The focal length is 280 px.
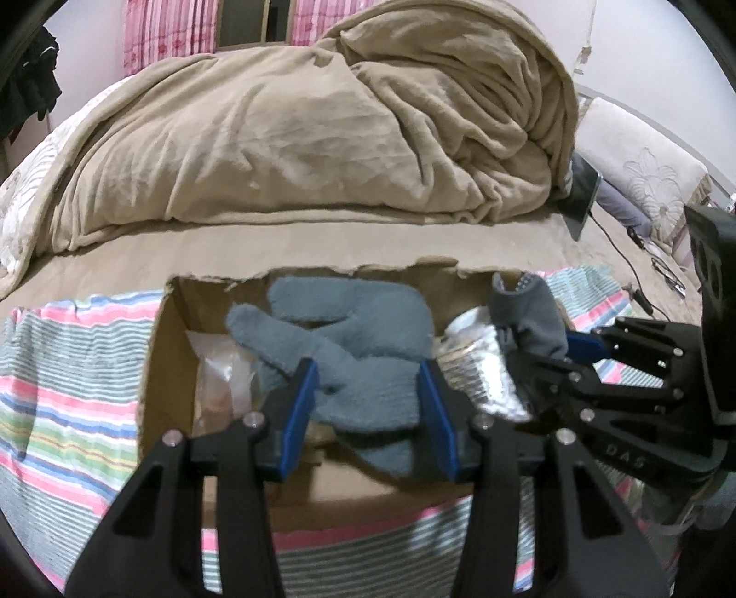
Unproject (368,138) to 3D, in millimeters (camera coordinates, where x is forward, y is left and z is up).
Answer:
(306, -3, 194)

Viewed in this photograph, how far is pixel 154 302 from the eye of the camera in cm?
18.1

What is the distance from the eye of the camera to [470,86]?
30.3cm

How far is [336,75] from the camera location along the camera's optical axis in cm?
32.1

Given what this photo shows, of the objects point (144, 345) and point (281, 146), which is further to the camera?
point (281, 146)

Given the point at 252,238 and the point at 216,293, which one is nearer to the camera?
the point at 216,293

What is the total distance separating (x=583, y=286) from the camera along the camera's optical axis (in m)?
0.30

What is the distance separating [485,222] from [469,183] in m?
0.09

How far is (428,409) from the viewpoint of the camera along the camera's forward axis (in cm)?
9.7

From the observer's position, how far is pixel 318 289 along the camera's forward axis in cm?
15.4

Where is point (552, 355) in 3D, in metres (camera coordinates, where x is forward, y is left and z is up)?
(0.140, -0.112, -0.035)

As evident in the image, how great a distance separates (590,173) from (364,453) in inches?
27.20

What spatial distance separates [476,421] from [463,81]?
0.43m

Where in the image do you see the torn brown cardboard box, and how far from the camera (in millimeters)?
(166, 368), 117 millimeters

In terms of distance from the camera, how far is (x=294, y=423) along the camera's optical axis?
0.08 metres

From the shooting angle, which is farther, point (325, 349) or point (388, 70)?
point (388, 70)

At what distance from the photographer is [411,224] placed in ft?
1.26

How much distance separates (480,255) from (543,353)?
244 millimetres
